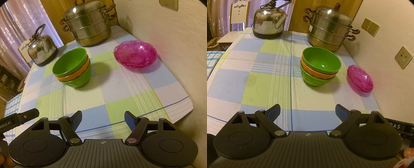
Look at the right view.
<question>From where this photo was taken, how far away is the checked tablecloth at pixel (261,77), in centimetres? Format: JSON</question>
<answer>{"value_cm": 35.6}</answer>
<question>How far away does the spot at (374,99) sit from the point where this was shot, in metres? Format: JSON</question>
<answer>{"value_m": 0.459}</answer>
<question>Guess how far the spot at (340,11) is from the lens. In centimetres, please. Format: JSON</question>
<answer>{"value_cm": 59.1}</answer>
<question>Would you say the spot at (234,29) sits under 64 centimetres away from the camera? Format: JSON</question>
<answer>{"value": false}</answer>
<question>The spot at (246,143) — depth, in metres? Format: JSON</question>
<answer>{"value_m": 0.042}</answer>
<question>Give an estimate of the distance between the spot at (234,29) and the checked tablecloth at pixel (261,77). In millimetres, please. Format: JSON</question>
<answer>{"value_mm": 1665}</answer>
